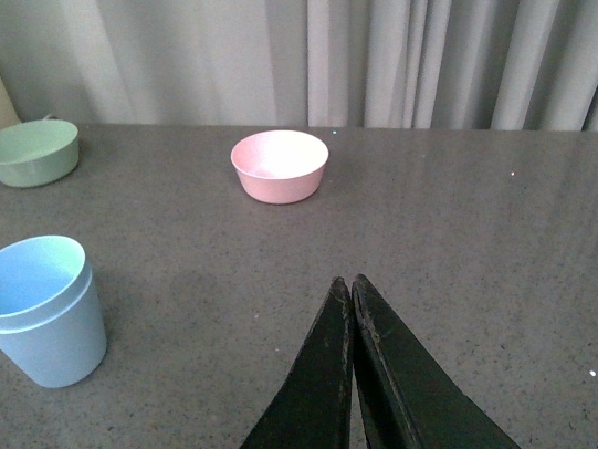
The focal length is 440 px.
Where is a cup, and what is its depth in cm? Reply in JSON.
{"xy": [29, 296], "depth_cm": 34.1}
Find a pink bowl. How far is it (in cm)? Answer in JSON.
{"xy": [280, 164], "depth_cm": 60.2}
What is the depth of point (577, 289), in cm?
42.1
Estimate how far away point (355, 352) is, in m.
0.087
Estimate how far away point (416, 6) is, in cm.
58.9
